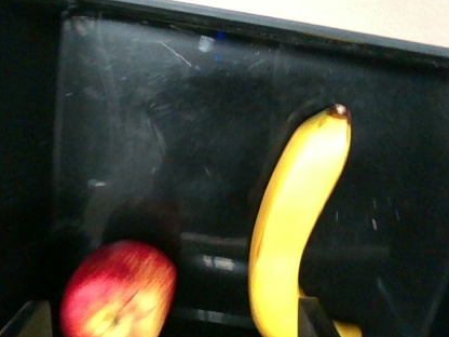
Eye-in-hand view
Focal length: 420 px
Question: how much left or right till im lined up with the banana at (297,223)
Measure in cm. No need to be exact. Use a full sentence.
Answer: The arm's lateral step to align the jaws with the banana at (297,223) is 7 centimetres right.

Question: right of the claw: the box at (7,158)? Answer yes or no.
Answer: No

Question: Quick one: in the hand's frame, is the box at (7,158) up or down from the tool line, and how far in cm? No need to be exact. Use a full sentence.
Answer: Measured in the wrist cam image, the box at (7,158)'s vertical distance from the end effector's aim line is 5 centimetres up.

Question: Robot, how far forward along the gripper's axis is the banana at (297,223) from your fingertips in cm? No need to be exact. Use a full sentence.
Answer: The forward distance from the fingertips along the approach axis to the banana at (297,223) is 11 centimetres.

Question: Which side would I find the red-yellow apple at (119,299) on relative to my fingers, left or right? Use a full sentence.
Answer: Measured against the claw, the red-yellow apple at (119,299) lies left.

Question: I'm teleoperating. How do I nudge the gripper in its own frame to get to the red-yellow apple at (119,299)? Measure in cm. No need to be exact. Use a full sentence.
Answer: Move the gripper 4 centimetres left, 4 centimetres down and 9 centimetres forward.

